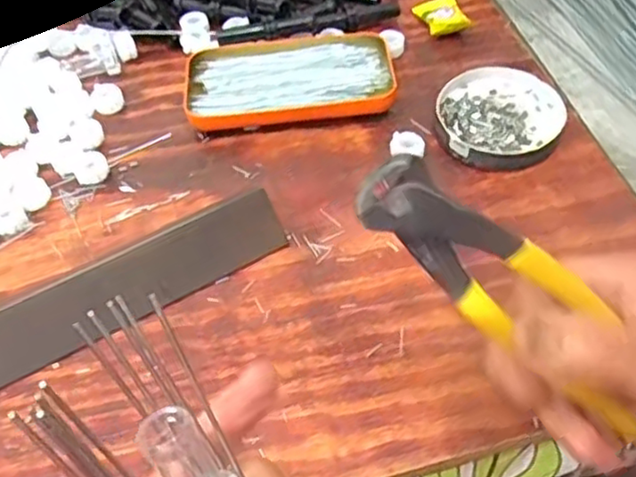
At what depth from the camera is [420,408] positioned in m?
0.345

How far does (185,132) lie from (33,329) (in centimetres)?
17.3

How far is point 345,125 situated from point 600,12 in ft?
0.739

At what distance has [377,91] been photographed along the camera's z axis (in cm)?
47.3

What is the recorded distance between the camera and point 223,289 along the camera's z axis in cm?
39.4

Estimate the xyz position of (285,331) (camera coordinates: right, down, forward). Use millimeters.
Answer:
(-18, 51, 375)

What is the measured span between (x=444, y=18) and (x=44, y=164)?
0.303m

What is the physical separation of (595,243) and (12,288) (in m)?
0.345

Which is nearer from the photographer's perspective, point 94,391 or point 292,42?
point 94,391

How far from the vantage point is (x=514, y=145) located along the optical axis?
1.440 feet

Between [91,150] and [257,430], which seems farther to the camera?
[91,150]

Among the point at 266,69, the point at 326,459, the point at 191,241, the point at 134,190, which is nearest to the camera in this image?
the point at 326,459

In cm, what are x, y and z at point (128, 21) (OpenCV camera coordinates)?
(-14.5, -16.6, 52.2)

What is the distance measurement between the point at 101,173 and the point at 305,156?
0.136 meters

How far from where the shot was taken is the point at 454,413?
1.122 feet

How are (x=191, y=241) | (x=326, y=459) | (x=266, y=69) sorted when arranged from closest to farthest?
1. (x=326, y=459)
2. (x=191, y=241)
3. (x=266, y=69)

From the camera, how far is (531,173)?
43.2 centimetres

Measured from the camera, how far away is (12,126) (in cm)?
47.6

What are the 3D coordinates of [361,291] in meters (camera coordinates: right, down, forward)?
(0.025, 0.030, 0.388)

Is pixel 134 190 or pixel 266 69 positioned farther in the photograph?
pixel 266 69

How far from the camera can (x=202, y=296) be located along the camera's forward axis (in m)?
0.393

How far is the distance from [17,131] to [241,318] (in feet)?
0.731

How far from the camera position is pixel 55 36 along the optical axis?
53.5 cm
